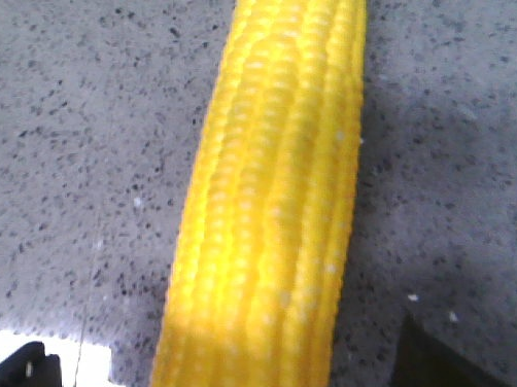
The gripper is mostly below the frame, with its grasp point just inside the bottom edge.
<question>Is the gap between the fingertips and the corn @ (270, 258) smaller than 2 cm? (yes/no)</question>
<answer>no</answer>
